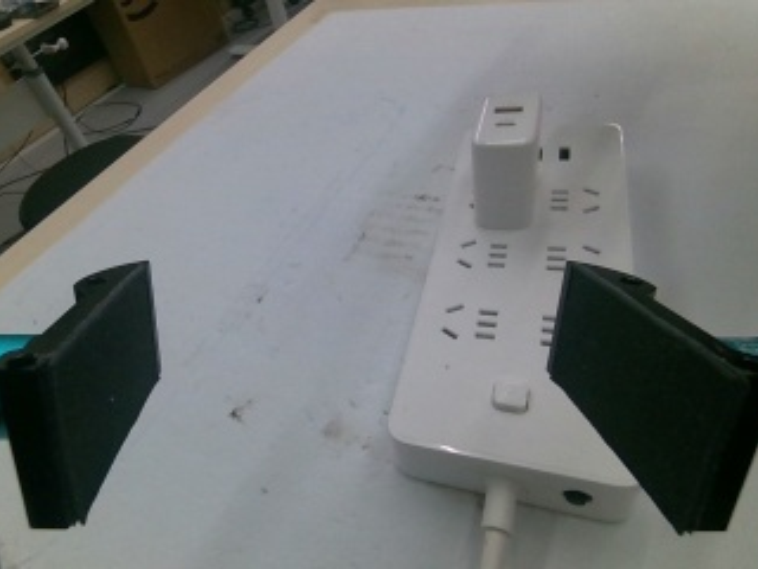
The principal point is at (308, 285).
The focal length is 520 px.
Prompt: Locate the power strip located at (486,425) in 3D relative to the camera. Output x, y, z in cm, where the axes are x right, y down, z forward.
Response: (6.5, 5.1, 18.7)

Prompt: What are the camera-frame x, y, z coordinates of the white plug adapter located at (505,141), in cm? The axes are x right, y down, z forward.
Response: (8.6, -6.3, 22.4)

